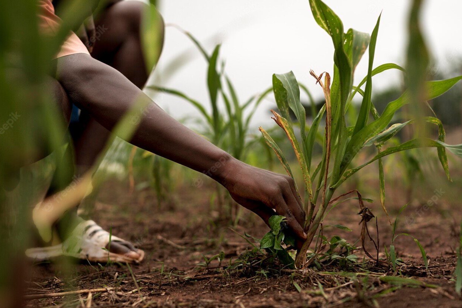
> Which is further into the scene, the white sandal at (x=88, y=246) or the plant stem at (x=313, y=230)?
The white sandal
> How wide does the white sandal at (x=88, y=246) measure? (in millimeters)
85 mm
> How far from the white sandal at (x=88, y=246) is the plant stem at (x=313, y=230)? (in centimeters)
52.6 cm
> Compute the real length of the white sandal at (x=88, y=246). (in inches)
9.8 in
